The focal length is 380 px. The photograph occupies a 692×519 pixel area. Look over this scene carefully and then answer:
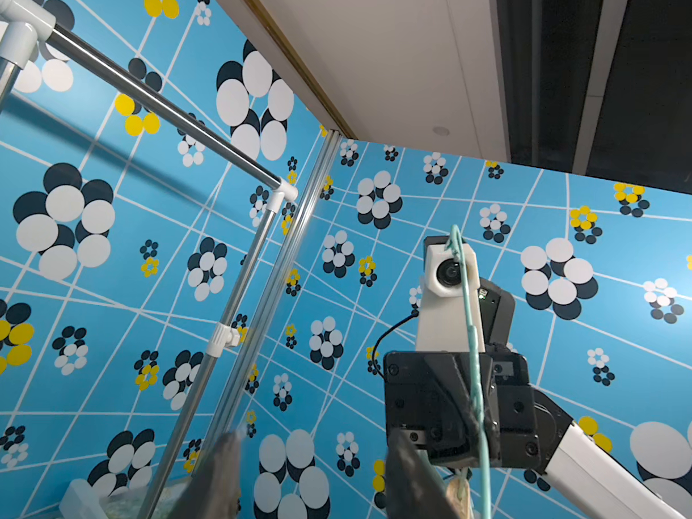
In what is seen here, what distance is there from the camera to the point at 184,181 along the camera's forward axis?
0.729 meters

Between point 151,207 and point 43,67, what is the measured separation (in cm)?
26.7

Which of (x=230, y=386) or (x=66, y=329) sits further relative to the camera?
(x=230, y=386)

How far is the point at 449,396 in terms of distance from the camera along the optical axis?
0.249 m

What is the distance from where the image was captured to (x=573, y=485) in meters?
0.383

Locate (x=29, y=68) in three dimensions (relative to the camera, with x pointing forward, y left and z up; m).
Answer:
(0.463, 0.435, 0.247)

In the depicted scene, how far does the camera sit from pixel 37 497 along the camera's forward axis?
0.656 meters

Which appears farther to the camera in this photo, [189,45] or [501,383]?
[189,45]

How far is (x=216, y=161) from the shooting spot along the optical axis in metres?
0.789

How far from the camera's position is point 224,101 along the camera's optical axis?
76.0 cm

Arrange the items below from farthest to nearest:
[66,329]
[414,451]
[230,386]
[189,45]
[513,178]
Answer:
[230,386] > [513,178] > [189,45] > [66,329] > [414,451]

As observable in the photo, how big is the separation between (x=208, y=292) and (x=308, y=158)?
1.448 ft

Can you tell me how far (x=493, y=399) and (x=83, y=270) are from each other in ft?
2.123

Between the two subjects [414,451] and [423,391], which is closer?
[414,451]

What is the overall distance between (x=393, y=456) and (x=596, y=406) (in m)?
0.787

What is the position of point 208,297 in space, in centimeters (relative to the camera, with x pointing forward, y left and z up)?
(88.0, 32.9, -8.1)

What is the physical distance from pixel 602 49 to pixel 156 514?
2.266 metres

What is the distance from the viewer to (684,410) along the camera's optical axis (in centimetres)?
68.5

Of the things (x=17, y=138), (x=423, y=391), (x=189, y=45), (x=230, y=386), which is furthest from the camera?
(x=230, y=386)

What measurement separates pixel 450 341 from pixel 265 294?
80.3cm

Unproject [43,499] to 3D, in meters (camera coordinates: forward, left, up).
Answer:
(0.667, 0.559, -0.412)

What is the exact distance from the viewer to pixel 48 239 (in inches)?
21.50

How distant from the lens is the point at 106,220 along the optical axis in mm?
617
